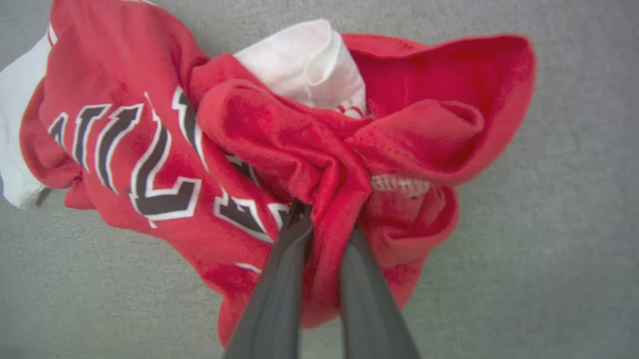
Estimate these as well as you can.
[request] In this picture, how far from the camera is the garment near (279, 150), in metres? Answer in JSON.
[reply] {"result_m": 0.094}
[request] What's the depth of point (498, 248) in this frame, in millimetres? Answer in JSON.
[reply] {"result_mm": 114}
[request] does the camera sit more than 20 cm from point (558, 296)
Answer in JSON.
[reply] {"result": false}
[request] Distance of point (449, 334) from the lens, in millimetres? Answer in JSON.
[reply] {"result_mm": 121}
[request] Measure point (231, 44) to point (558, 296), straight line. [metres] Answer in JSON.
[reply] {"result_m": 0.221}
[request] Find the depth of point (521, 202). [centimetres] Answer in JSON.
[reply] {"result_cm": 11.1}
